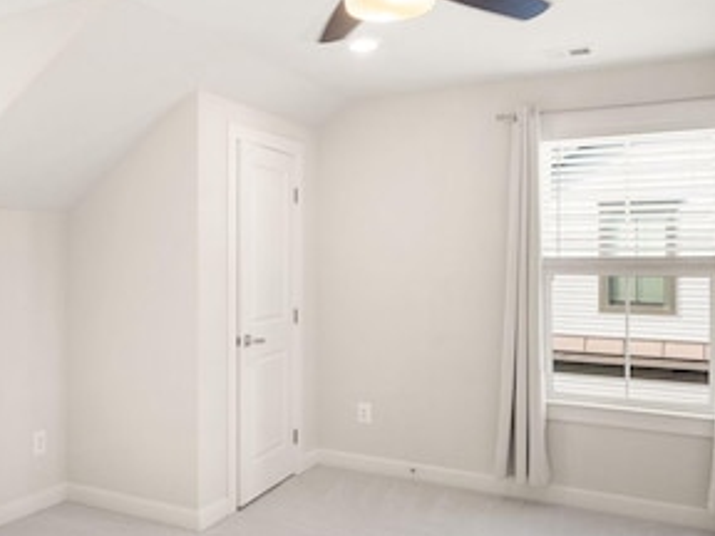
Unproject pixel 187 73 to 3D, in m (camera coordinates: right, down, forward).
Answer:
(-0.85, -0.97, 3.67)

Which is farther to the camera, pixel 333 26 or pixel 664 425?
pixel 664 425

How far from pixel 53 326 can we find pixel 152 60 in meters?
1.65

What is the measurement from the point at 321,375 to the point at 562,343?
1.50m

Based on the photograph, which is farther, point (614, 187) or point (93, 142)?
point (614, 187)

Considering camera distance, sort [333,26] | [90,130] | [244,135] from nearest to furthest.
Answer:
[333,26] → [90,130] → [244,135]

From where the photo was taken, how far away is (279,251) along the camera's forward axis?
466 cm

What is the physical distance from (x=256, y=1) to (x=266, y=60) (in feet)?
2.96

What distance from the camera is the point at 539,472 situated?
461 centimetres

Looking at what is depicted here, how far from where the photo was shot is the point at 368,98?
16.3 ft

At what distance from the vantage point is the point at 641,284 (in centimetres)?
459

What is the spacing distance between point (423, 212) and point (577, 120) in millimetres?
999

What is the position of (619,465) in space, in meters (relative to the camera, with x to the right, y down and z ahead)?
(1.37, 1.07, 4.56)

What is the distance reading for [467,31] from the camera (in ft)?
12.0

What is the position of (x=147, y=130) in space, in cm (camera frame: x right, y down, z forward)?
(-113, -74, 390)

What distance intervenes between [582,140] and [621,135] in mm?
200

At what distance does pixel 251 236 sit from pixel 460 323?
1.40 m

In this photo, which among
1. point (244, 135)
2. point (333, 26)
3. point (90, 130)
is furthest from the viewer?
point (244, 135)

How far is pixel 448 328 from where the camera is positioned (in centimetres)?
486

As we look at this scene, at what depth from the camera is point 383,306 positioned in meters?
5.02

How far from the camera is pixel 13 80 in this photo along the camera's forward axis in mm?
3072

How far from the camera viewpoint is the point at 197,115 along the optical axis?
3835mm

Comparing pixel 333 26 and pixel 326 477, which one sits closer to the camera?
pixel 333 26
